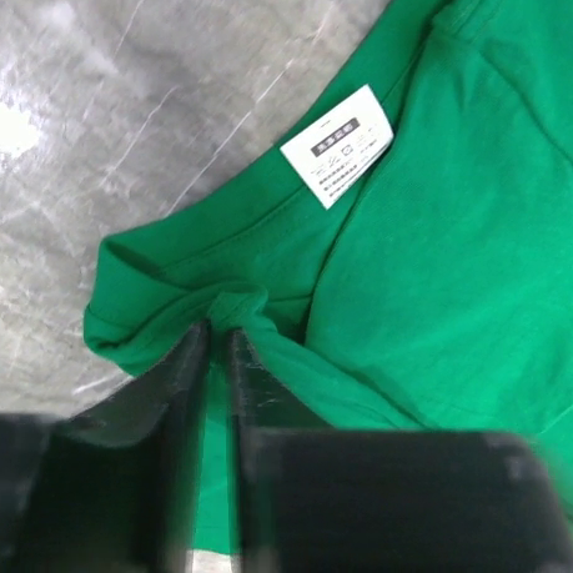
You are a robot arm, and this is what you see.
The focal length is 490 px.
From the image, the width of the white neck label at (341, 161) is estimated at 3.1 cm.
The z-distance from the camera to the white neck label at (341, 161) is 15.3 cm.
